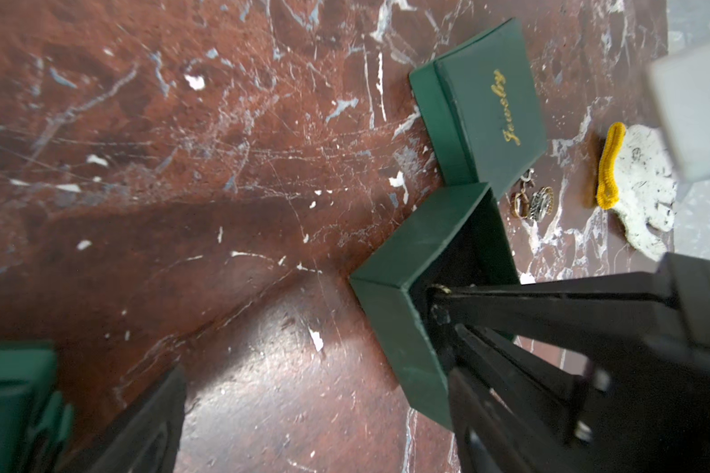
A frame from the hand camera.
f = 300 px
For the TCP to aim directly at the lift-off lid box at (x=412, y=271), the required in-plane correction is 3.7 centimetres right and 1.5 centimetres up.
The lift-off lid box at (x=412, y=271) lies ahead of the gripper tips, along the gripper axis, by 3.4 centimetres.
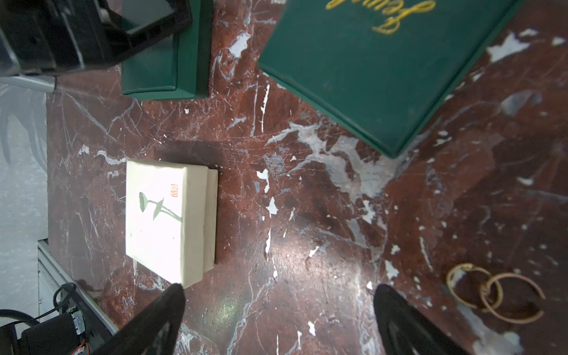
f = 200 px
For the TCP to aim directly at the flat green box at (x=384, y=67), the required in-plane correction is 4.2 centimetres right and 8.9 centimetres up.
The flat green box at (x=384, y=67) lies ahead of the gripper tips, along the gripper axis, by 2.7 centimetres.
